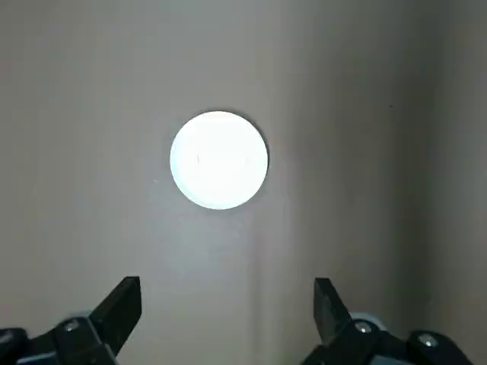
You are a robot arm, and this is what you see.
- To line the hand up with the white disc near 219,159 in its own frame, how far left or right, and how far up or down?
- 4.8 cm left, then 5.0 cm up
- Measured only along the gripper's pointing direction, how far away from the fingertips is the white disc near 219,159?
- about 42.3 cm
